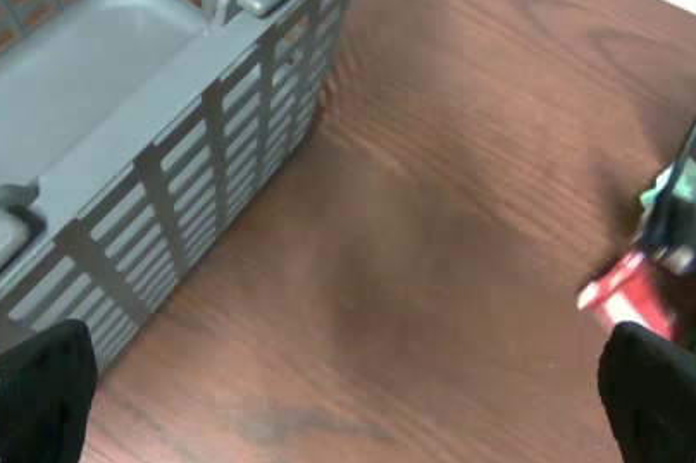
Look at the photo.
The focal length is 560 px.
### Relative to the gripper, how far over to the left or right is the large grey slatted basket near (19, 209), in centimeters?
8.5 centimeters left

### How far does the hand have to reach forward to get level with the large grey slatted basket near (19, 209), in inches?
Around 2.2 inches

